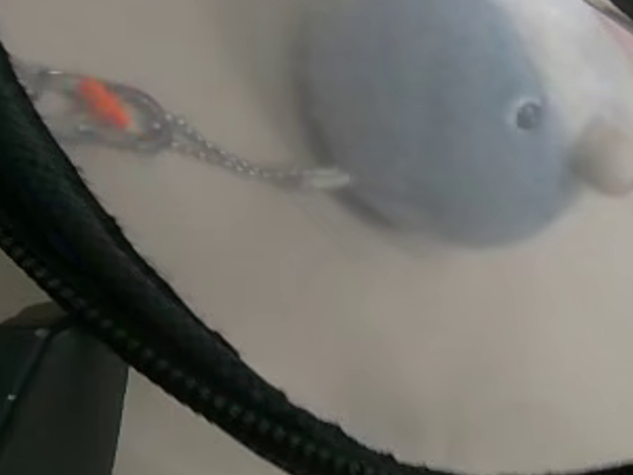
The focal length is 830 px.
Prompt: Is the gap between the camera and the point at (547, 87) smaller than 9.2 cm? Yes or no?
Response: no

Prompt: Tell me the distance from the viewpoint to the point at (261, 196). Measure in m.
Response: Looks like 0.181 m.

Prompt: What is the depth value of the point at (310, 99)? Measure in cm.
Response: The point at (310, 99) sits about 19.2 cm away.

